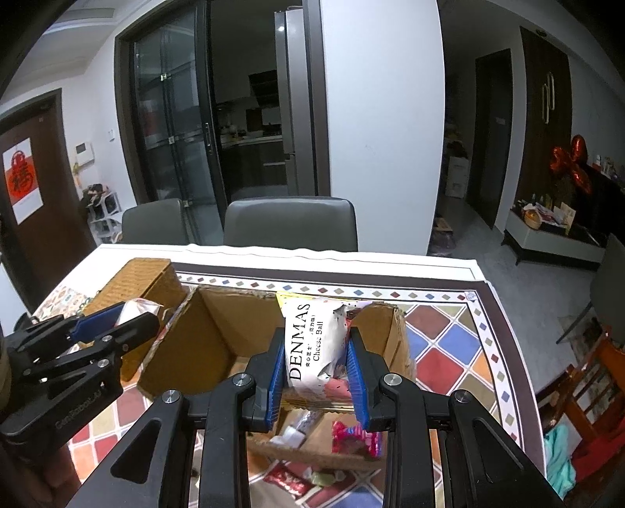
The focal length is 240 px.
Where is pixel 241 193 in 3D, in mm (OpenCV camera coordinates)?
(-1022, -1033, 3083)

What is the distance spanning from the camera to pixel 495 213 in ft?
6.728

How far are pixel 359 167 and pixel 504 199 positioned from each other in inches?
72.68

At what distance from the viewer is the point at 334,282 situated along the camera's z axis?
492 millimetres

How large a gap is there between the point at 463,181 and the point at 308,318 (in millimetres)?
3525

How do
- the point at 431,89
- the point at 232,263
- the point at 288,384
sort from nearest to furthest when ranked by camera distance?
the point at 288,384, the point at 232,263, the point at 431,89

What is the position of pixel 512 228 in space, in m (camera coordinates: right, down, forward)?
(1.803, -0.377, 1.647)

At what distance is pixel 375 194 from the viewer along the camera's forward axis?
3.984 ft

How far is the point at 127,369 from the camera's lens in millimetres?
295

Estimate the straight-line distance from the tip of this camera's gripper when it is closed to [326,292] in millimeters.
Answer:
340

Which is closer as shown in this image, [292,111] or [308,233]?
[308,233]

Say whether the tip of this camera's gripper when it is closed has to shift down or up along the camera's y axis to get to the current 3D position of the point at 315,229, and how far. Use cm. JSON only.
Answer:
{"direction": "up", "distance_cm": 13.6}

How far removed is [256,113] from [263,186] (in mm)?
1175

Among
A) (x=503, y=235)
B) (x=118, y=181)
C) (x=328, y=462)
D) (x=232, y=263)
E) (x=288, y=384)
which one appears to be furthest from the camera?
(x=503, y=235)

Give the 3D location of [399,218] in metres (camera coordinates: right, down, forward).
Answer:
(0.465, -0.282, 1.275)

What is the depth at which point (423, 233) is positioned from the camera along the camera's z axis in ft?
4.249

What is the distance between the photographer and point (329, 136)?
3.516 feet

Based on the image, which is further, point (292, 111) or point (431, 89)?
point (292, 111)

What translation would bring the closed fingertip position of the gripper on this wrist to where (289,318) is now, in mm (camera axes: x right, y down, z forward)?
(-13, -15, -28)

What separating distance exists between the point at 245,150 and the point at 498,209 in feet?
10.726

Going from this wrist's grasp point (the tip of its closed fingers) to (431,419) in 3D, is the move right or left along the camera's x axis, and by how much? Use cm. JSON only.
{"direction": "right", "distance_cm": 3.7}

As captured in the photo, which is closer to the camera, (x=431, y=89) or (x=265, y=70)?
(x=431, y=89)

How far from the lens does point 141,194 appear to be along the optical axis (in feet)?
4.905

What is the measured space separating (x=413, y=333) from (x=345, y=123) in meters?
1.043

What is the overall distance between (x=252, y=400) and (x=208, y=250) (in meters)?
0.640

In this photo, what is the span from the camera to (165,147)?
4.338ft

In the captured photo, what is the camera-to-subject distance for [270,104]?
285.2cm
